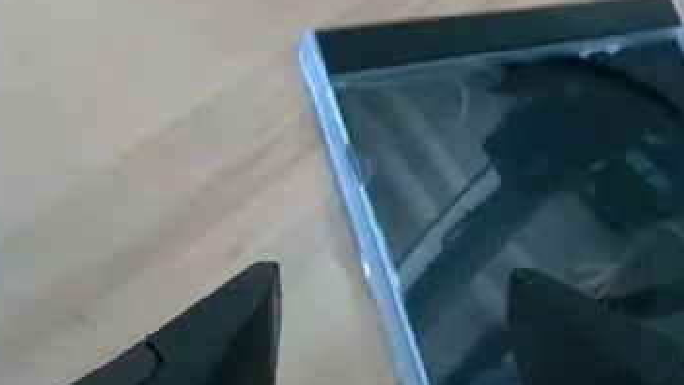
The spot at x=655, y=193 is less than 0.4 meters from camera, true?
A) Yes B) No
A) Yes
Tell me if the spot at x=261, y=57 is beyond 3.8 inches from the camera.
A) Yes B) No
A) Yes
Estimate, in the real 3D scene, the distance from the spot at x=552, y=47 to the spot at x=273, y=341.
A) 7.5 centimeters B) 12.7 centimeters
B) 12.7 centimeters
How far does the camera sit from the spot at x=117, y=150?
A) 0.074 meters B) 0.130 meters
B) 0.130 meters
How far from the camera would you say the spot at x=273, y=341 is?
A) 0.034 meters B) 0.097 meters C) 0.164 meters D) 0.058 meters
B) 0.097 meters
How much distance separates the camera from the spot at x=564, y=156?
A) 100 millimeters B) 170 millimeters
B) 170 millimeters
